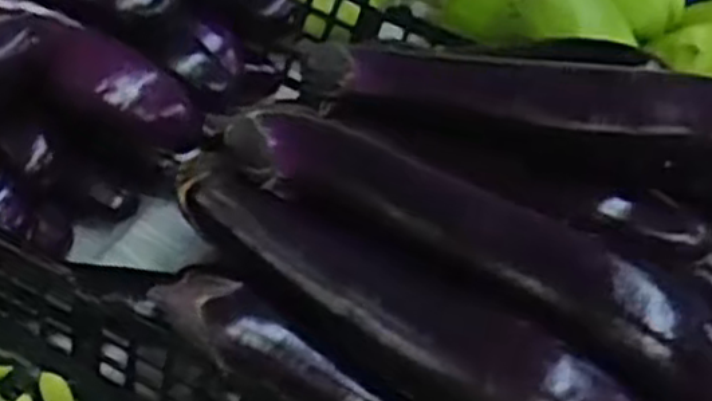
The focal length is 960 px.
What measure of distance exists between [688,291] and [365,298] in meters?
0.324

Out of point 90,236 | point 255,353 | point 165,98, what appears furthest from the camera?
point 90,236

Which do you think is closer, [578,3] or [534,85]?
[534,85]

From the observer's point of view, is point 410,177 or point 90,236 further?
point 90,236

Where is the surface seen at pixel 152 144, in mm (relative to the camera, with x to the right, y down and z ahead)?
(-142, -39, 652)

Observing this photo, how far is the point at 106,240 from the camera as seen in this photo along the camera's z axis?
71.8 centimetres

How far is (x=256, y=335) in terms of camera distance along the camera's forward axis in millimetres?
531

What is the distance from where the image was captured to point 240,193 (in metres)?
0.566

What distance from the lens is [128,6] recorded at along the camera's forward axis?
66.4 cm

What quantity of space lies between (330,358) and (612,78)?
0.257 m

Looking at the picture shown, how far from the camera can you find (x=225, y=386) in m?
0.543

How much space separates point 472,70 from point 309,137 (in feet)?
0.511

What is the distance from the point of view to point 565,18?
828 mm

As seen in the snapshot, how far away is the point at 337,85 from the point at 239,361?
23.7 cm

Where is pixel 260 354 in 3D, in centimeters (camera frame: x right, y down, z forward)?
(-5.3, 8.5, 52.9)

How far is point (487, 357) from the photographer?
49.1 cm

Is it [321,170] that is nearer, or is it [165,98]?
[321,170]

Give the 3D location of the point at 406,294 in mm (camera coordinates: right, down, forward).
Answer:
(27, 51, 528)

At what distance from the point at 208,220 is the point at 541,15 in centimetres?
38.1

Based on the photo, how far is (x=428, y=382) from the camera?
507mm

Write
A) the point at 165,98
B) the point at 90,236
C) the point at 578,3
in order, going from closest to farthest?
the point at 165,98 → the point at 90,236 → the point at 578,3

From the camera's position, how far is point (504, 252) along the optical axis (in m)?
0.528

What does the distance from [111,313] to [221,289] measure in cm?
7.6
